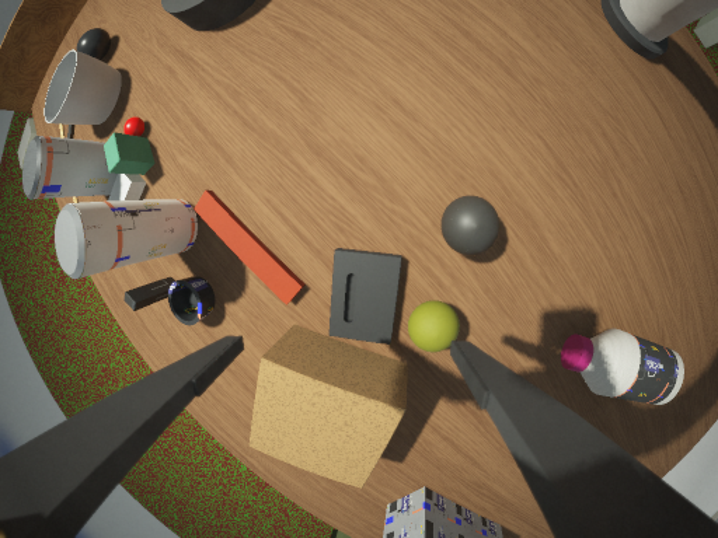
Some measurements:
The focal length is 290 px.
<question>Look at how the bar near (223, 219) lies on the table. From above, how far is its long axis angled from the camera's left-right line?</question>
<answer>around 42°</answer>
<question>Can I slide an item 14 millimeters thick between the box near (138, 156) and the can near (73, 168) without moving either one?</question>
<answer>yes</answer>
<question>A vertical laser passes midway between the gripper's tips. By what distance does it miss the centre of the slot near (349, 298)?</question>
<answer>around 22 millimeters</answer>
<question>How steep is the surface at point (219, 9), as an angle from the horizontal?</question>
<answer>around 90°</answer>
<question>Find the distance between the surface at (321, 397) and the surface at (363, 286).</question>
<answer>around 89 millimeters</answer>
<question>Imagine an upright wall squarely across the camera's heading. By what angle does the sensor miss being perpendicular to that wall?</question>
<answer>around 15°</answer>
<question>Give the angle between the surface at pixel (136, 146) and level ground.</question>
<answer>around 90°</answer>
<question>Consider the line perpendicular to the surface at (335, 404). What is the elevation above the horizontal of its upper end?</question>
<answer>around 90°</answer>
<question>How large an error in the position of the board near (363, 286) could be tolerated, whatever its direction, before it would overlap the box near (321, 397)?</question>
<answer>around 7 millimeters</answer>
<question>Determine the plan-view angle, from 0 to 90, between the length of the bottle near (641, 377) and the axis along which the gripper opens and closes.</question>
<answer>around 16°</answer>
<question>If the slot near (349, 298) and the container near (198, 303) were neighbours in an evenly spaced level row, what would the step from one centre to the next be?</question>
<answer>around 160 millimeters</answer>
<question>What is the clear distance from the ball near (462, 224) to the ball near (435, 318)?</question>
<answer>around 39 millimeters</answer>
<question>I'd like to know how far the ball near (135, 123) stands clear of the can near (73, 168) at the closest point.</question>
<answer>around 29 millimeters</answer>
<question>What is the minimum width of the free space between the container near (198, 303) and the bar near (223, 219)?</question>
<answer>around 50 millimeters</answer>
